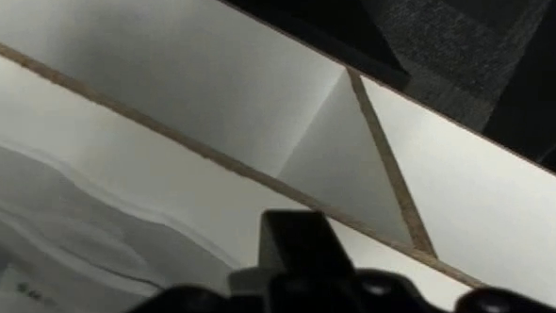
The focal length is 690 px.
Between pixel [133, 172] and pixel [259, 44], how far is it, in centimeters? ~31 cm
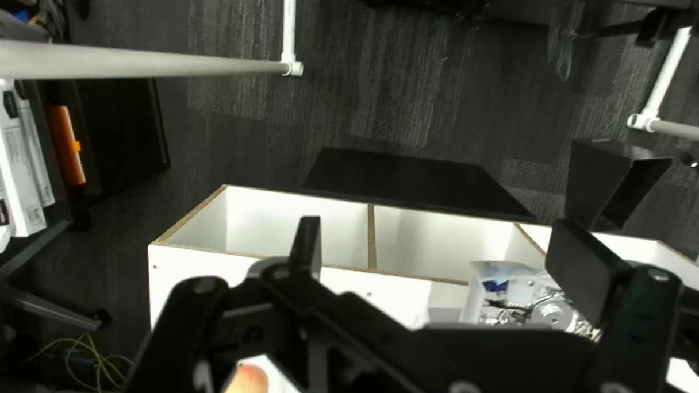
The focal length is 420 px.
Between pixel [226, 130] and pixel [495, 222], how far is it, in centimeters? ~88 cm
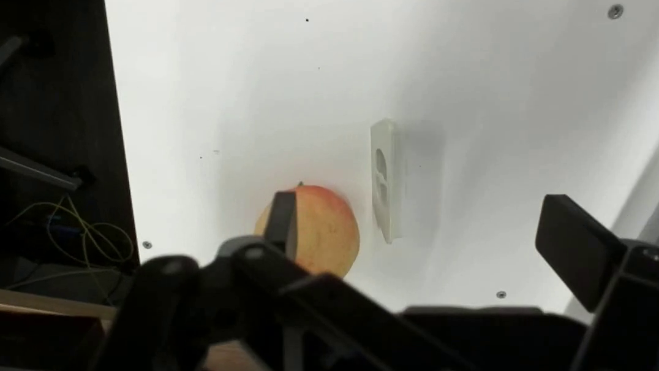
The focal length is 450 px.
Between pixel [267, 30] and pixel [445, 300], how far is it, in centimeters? ~26 cm
